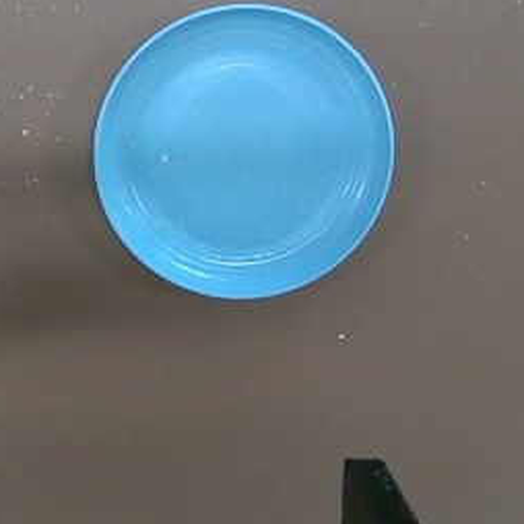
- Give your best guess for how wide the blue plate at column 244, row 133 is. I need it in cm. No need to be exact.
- 20 cm
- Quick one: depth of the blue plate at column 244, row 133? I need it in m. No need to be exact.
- 0.54 m
